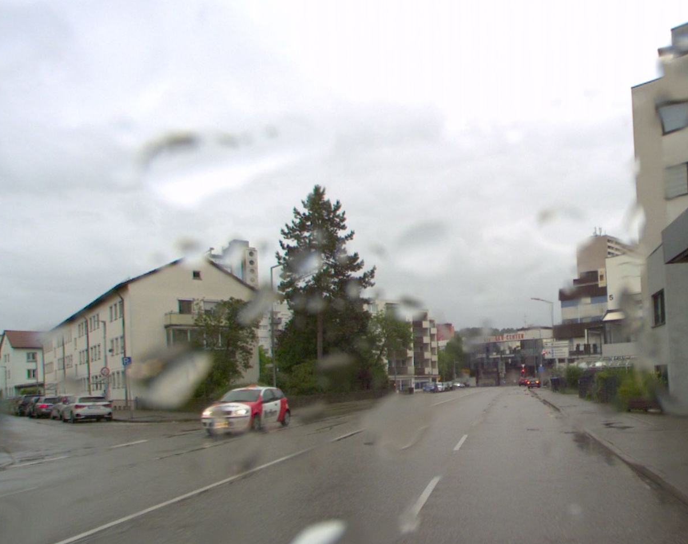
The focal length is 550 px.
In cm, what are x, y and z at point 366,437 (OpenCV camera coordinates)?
(58, 406, 1377)

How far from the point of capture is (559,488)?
6.44 metres

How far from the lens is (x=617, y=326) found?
47921mm

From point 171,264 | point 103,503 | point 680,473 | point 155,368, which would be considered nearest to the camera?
point 680,473

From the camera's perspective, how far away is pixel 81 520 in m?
6.76

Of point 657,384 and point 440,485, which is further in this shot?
point 657,384

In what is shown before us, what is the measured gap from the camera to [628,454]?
8.48 meters

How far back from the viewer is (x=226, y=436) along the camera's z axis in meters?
18.7

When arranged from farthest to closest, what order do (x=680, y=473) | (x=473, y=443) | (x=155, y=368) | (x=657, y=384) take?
(x=155, y=368)
(x=657, y=384)
(x=473, y=443)
(x=680, y=473)

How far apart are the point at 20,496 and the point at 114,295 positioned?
4129 centimetres

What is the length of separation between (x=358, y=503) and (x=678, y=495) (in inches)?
152

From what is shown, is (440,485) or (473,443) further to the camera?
(473,443)

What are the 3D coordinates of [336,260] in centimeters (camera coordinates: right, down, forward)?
(-19, -76, 4548)

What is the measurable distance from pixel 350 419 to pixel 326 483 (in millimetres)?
13517

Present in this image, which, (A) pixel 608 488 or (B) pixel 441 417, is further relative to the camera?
(B) pixel 441 417

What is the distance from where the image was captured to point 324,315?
44.4 metres

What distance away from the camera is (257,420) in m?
18.9

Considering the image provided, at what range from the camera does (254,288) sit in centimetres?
4932

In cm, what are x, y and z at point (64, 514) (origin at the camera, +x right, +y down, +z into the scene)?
(-320, 287, 723)

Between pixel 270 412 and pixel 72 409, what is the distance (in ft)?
53.4

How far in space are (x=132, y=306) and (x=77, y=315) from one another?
61.2 ft

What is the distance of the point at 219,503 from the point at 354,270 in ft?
124

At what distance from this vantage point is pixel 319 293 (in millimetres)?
42157
